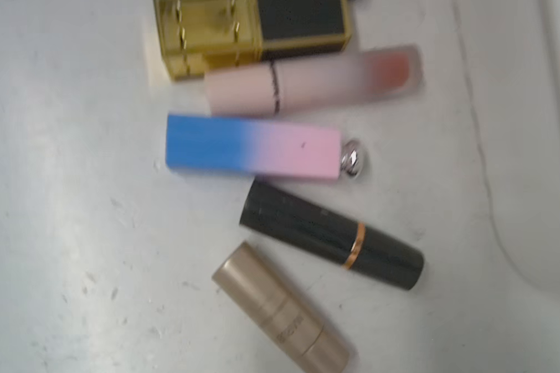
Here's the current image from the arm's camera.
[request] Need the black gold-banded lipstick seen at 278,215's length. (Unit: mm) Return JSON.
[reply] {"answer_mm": 80}
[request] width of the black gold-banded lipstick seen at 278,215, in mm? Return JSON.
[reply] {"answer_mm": 19}
